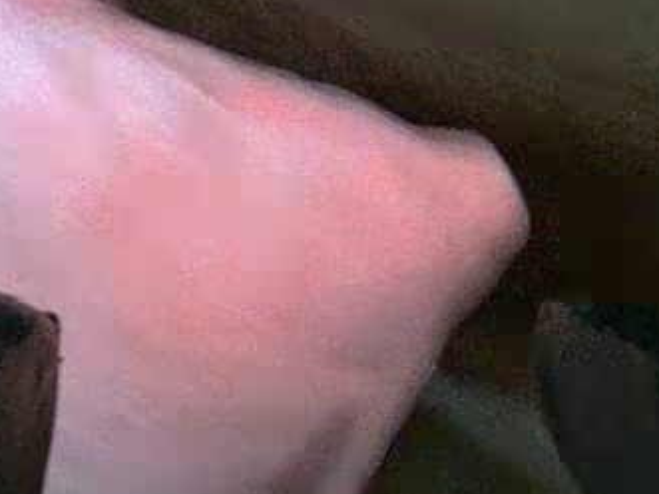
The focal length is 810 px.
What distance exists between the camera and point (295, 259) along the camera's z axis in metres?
0.150

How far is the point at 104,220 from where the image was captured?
14.9 cm

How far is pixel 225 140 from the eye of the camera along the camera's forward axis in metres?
0.154

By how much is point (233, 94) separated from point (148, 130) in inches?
0.73

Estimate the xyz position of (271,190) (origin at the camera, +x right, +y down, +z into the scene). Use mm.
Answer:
(-11, -11, 152)

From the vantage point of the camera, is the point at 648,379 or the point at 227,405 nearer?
the point at 648,379

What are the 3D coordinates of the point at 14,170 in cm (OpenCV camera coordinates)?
(-6.2, -1.5, 15.5)

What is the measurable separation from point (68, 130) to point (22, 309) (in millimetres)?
71

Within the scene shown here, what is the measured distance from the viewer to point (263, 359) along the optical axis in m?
0.152

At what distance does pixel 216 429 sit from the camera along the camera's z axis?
0.156m

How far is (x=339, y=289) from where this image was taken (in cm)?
15.3

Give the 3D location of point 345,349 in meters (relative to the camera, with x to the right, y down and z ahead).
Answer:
(0.003, 0.020, 0.158)

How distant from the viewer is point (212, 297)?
148 millimetres

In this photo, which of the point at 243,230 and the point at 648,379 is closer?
the point at 648,379

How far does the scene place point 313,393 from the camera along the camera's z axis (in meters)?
0.159

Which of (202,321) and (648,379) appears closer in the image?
(648,379)

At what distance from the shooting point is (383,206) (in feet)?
0.511

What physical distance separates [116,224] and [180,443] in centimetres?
4.5

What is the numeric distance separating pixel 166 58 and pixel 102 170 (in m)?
0.028

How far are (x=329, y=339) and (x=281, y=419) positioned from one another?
19mm
